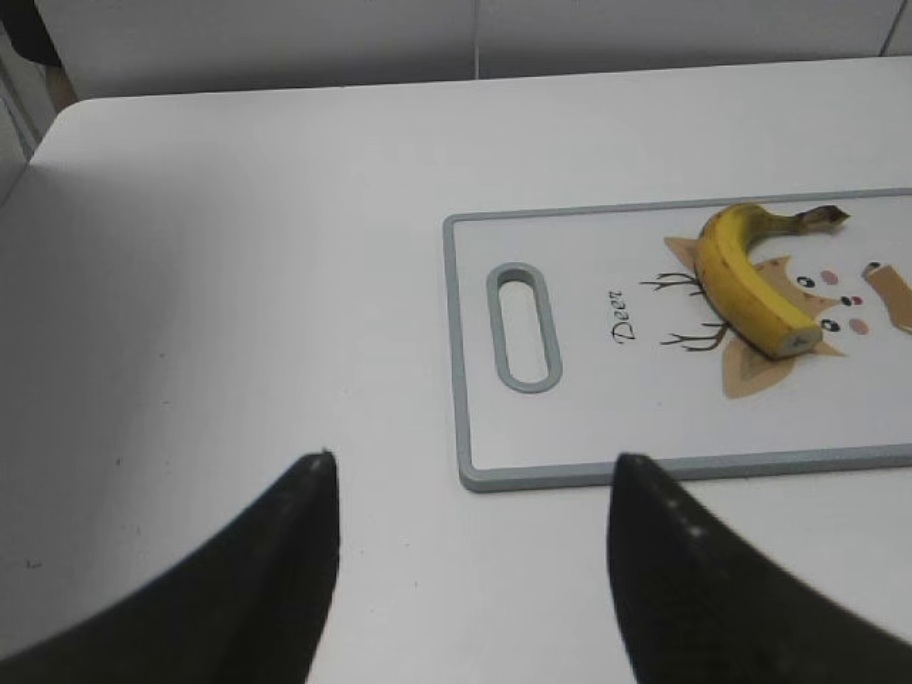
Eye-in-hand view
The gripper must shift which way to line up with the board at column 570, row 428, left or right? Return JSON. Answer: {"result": "right"}
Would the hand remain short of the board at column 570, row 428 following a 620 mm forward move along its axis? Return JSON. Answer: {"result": false}
